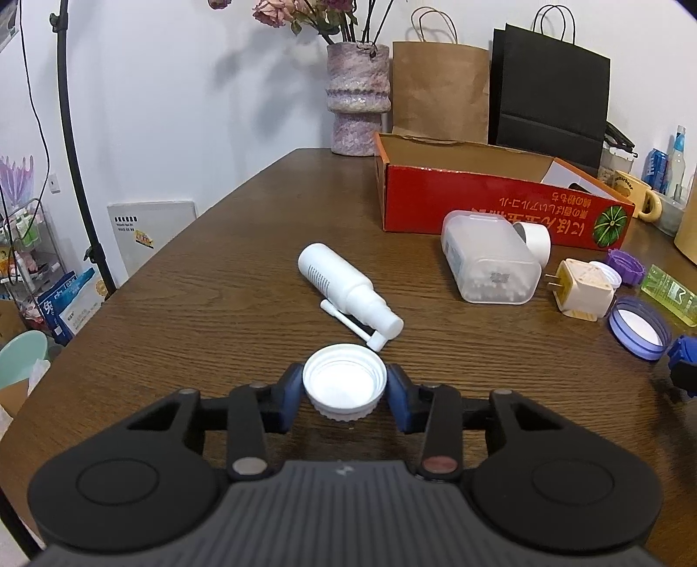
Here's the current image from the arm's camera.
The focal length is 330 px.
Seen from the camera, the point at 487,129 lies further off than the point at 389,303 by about 34.3 cm.
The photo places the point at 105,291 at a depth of 109.2 cm.
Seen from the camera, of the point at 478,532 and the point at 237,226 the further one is the point at 237,226.
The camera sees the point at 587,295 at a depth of 20.3 cm.
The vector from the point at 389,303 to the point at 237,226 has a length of 20.7 cm.
